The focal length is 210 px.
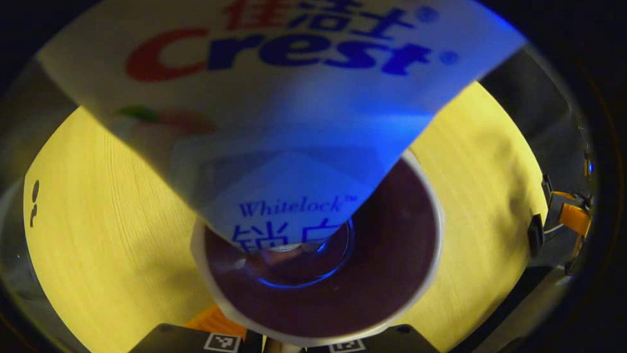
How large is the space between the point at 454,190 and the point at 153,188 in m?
0.324

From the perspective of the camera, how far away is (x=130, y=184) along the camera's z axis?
15.0 centimetres

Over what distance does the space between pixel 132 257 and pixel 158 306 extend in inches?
2.45

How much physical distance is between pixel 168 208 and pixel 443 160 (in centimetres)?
30.2

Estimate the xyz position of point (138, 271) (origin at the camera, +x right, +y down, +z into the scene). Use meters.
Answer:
(-0.167, 0.101, 0.122)

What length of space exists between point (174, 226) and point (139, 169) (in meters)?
0.084

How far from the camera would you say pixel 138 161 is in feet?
0.523

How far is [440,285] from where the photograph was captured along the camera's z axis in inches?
6.36

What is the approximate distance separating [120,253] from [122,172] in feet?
0.334

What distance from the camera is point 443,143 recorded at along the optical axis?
221 mm

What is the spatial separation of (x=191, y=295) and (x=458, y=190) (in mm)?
310

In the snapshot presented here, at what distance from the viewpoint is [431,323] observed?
145 millimetres

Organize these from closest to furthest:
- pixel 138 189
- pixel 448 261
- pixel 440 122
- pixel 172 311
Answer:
pixel 172 311, pixel 138 189, pixel 448 261, pixel 440 122

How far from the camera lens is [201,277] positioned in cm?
13.5

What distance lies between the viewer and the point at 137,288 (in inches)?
4.51

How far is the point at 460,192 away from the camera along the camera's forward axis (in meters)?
0.202

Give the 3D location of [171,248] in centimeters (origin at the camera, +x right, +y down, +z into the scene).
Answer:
(-12.4, 7.0, 13.8)

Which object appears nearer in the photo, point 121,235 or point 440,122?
point 121,235

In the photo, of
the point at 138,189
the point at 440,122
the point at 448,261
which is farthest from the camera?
the point at 440,122

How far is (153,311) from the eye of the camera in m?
0.109

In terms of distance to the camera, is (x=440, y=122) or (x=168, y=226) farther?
(x=440, y=122)

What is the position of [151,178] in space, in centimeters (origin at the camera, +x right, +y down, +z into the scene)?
(-15.8, -0.3, 15.7)
